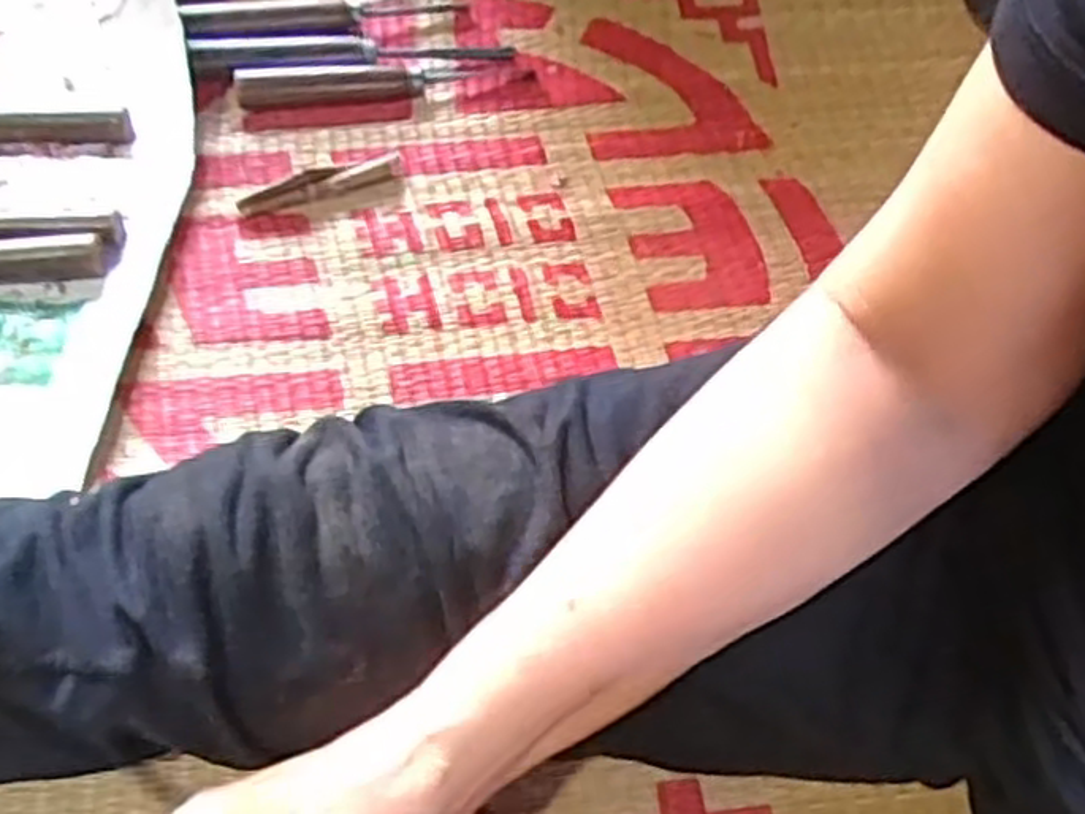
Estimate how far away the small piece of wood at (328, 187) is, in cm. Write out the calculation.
Edge pixels: (236, 202), (401, 164)
True span ≈ 9.2 cm
Span in the image = sqrt((401 - 236)^2 + (202 - 164)^2) = 169 px
Focal length ≈ 1040 px
Depth = focal length * true span / span in the image = 1040 * 9.2 / 169 = 56.6 cm
